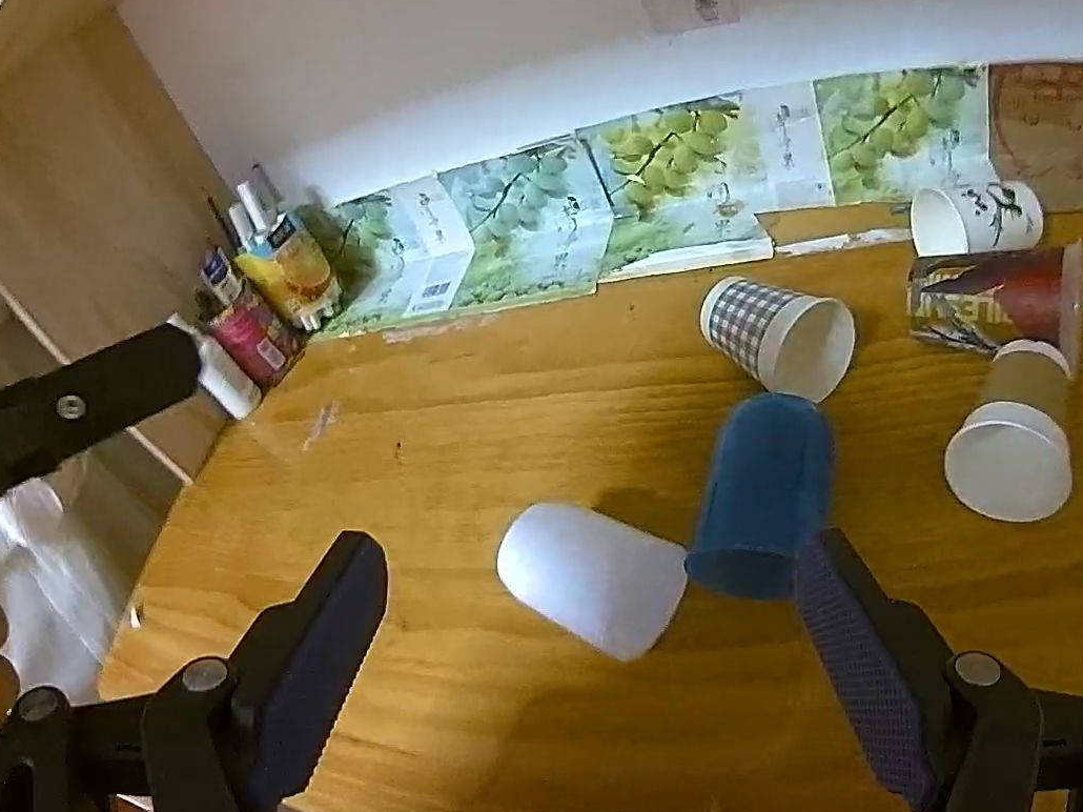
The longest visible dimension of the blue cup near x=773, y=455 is 4.3 inches.
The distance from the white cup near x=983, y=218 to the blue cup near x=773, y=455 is 9.1 inches.
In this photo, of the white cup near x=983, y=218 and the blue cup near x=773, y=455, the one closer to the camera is the blue cup.
